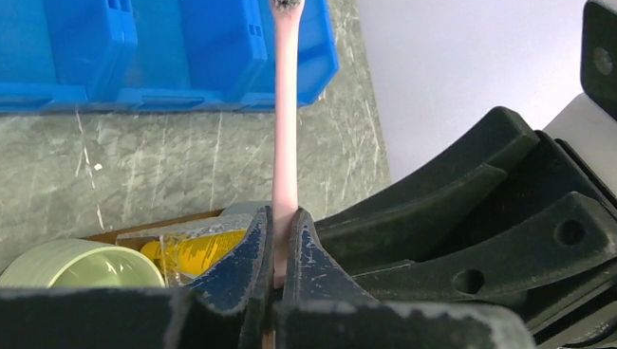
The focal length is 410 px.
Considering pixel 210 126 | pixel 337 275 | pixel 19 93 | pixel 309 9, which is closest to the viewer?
pixel 337 275

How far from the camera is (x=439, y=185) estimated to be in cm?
16.0

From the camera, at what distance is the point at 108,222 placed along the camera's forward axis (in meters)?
0.405

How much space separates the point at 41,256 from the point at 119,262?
0.179 feet

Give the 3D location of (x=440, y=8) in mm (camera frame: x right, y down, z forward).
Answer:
(249, -314, 766)

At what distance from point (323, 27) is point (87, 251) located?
41.0 cm

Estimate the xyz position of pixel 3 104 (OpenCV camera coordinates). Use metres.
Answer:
(-0.243, -0.056, 0.321)

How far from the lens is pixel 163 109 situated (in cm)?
44.2

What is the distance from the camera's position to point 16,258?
313 millimetres

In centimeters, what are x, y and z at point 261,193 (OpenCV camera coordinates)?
(-6.5, 2.7, 57.0)

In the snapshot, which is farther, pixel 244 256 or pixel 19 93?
pixel 19 93

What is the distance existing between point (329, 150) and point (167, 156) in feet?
1.029

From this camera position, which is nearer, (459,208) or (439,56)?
(459,208)

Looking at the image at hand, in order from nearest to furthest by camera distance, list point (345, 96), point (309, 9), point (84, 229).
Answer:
1. point (84, 229)
2. point (309, 9)
3. point (345, 96)

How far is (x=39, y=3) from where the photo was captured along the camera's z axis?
37.8 cm

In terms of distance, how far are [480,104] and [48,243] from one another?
701 millimetres

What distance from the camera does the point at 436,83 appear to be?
79.5 centimetres

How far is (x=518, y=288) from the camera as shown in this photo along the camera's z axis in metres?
0.125

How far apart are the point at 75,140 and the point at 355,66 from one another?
0.562m

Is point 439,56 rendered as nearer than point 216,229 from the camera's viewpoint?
No

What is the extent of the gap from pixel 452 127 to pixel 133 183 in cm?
59.4

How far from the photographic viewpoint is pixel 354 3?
847mm

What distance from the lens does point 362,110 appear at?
0.810 meters
